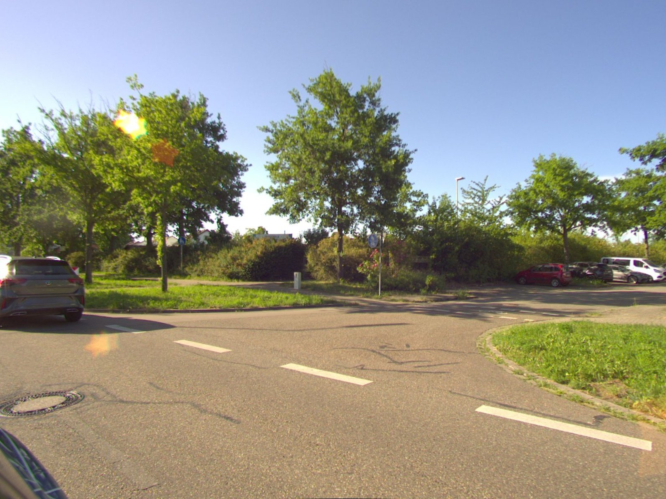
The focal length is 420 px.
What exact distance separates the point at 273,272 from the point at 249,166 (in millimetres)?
13659

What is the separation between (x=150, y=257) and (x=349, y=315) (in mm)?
29074

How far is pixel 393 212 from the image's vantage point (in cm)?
2036

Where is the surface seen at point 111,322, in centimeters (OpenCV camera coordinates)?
(-539, 173, 1036)

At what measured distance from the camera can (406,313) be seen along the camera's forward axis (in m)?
12.8

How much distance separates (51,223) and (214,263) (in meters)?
12.0

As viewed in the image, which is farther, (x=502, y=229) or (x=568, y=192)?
(x=502, y=229)

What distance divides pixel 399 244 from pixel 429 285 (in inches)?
109

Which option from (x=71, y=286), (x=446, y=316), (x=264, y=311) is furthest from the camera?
(x=264, y=311)

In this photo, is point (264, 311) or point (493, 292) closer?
point (264, 311)

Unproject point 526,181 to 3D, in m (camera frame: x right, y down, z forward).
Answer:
(14.86, -5.11, 31.27)

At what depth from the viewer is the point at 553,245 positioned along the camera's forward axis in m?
34.1

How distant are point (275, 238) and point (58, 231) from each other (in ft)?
47.4

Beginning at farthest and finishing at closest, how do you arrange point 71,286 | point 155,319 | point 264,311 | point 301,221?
point 301,221 > point 264,311 > point 155,319 > point 71,286

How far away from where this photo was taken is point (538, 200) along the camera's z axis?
30165 millimetres

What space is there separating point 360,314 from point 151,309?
6.32m

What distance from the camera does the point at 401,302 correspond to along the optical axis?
17.4m

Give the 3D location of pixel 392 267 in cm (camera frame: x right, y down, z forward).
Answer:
(319, 92, 2204)

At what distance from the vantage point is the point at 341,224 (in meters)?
19.0

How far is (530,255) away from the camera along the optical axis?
3279 centimetres

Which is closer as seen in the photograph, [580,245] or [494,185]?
[494,185]

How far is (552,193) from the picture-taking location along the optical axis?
28874mm

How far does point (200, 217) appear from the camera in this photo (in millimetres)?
32674
